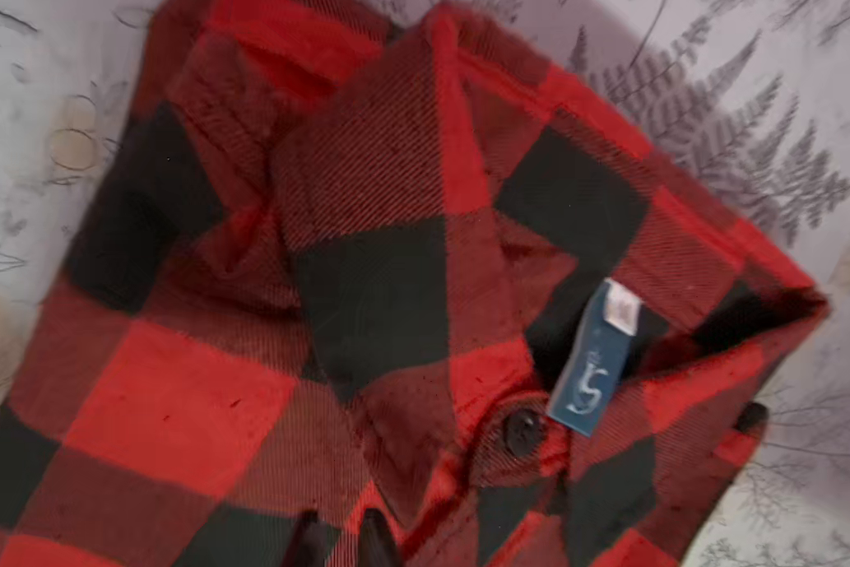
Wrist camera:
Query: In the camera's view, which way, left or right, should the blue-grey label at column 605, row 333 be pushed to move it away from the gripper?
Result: right
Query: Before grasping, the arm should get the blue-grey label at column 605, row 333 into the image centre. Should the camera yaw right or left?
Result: right
